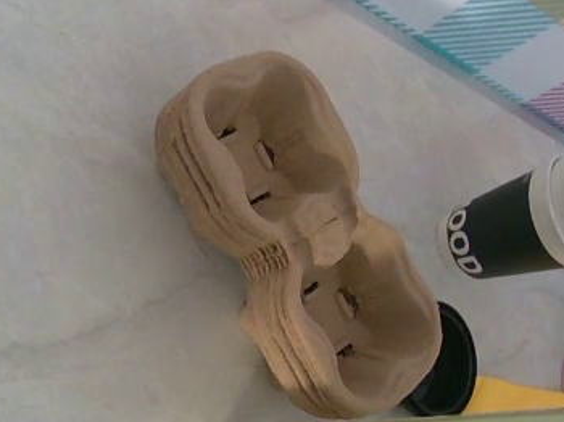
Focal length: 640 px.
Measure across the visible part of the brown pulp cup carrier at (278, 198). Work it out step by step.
Real size ≈ 21.0 cm
Opposite edges: (209, 68), (390, 407)
Size in pixels = sqrt((390 - 209)^2 + (407 - 68)^2) = 384 px
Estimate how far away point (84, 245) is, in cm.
36.2
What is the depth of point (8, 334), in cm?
32.7
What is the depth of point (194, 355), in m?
0.385
